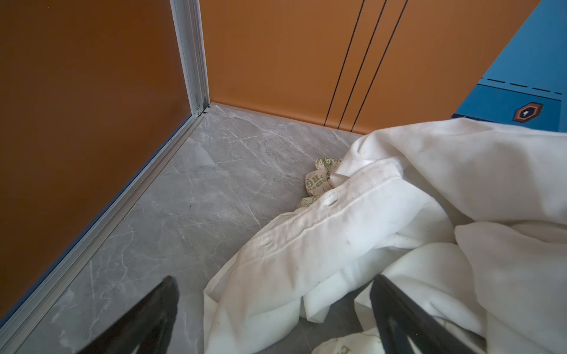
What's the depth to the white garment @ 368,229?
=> About 17.7 cm from the camera.
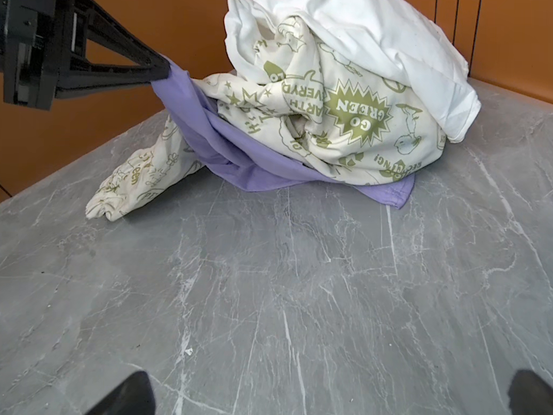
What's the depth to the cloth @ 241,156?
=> About 39.1 cm from the camera.
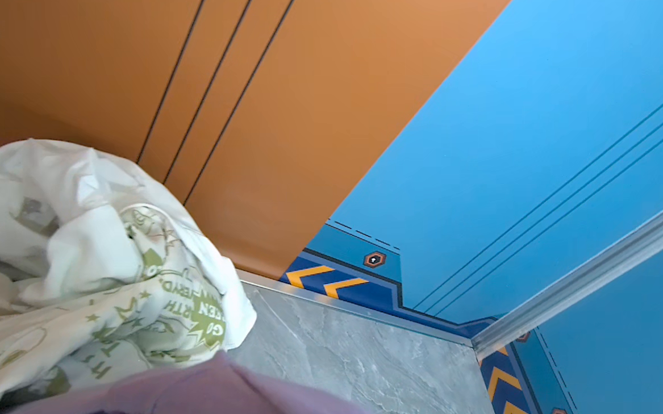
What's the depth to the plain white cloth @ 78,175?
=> About 30.4 cm from the camera.
